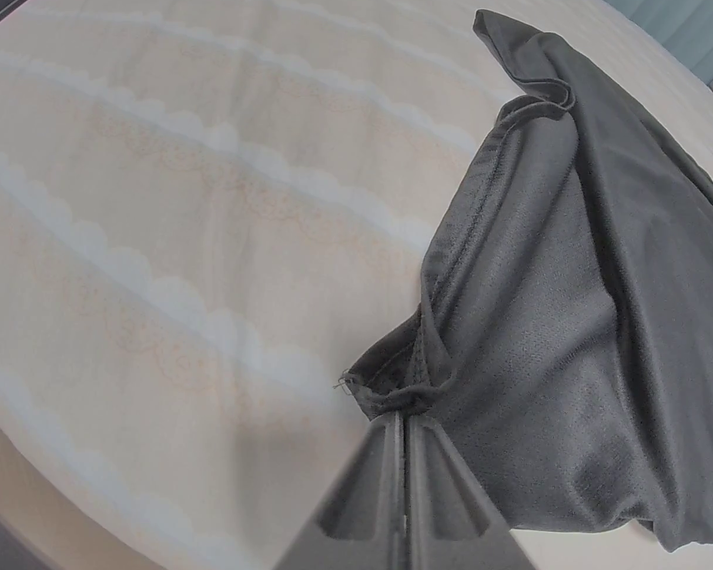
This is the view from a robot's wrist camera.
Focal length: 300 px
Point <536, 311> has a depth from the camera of 12.7 centimeters.
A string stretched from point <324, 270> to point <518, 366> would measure 9.2 centimeters.
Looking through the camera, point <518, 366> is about 11.7 centimeters away.
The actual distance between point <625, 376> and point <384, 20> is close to 30.7 centimeters.
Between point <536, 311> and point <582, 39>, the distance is 45.7 centimeters.
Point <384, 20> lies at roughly 19.8 centimeters from the camera.
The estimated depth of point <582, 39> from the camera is 27.8 centimeters.
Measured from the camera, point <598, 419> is 11.0 centimeters away.
